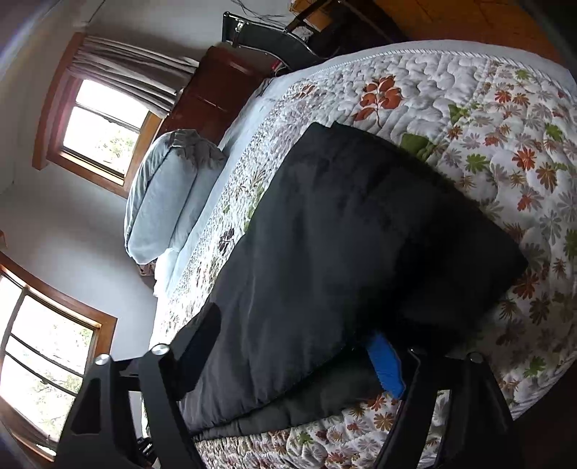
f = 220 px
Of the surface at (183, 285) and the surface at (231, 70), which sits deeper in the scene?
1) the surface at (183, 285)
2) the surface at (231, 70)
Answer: 2
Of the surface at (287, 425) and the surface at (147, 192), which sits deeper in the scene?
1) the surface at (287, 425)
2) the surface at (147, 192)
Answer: 2
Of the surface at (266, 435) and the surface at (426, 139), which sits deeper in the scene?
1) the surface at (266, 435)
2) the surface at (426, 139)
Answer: 1
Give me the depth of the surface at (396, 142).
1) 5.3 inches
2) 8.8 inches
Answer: 1
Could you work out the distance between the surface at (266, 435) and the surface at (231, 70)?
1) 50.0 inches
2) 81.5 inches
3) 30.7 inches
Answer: 2
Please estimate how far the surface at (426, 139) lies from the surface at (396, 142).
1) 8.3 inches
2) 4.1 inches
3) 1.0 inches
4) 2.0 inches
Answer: 3
